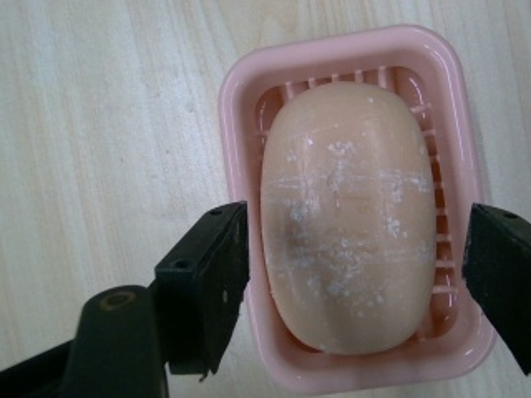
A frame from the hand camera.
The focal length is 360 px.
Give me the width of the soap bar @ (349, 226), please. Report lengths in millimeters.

54 millimeters

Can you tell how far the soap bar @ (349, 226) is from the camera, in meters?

0.109 meters

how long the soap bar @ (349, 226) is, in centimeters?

8.8 centimeters

